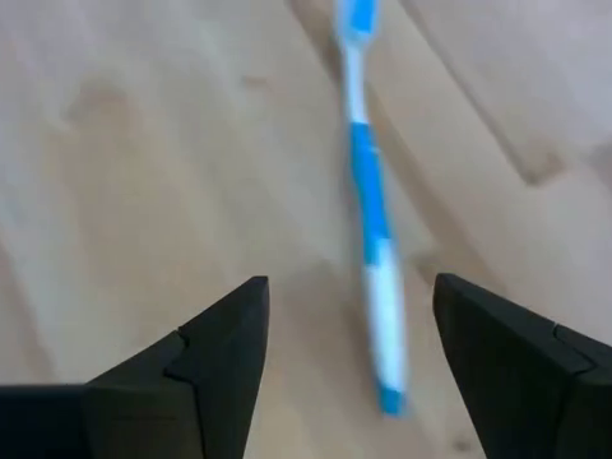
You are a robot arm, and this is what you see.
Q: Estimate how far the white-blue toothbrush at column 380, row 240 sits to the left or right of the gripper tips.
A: Approximately 14 mm right.
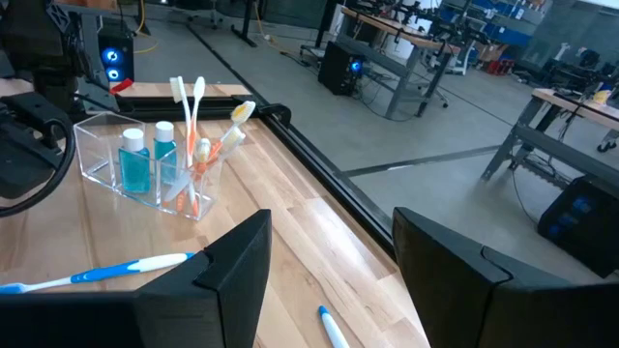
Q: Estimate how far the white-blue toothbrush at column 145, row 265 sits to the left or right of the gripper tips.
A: Approximately 187 mm left.
